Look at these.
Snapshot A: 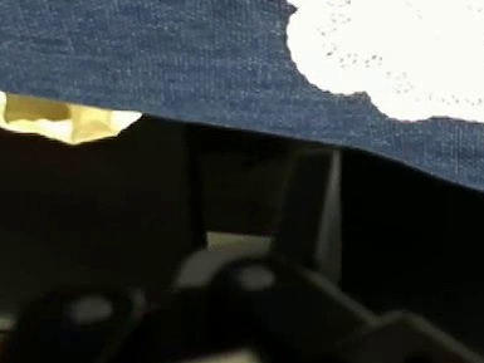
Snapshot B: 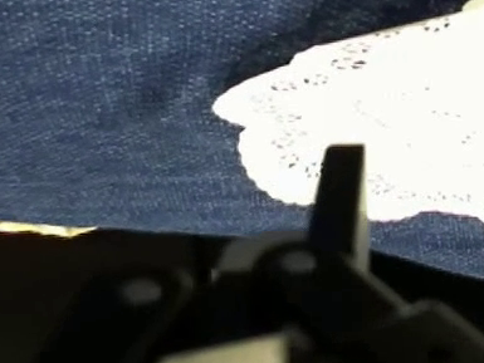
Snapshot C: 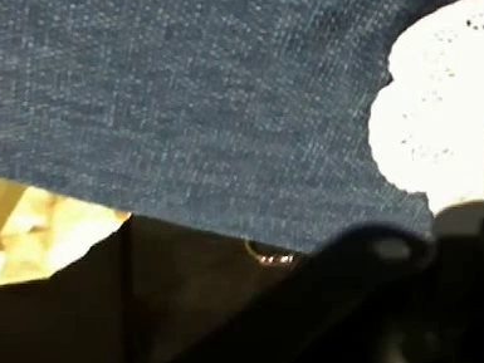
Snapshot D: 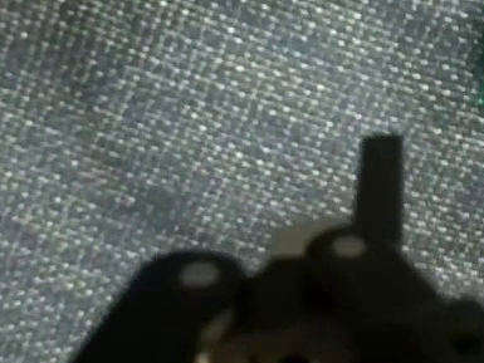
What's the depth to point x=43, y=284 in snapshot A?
Close to 87.1cm.
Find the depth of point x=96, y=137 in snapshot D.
27.5cm, roughly.
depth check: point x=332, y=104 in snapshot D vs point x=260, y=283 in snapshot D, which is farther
It would be point x=332, y=104 in snapshot D.
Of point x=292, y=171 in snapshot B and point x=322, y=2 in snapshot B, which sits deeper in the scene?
Point x=292, y=171 in snapshot B is deeper.
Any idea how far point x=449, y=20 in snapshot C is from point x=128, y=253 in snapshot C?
Roughly 52.5cm in a straight line.
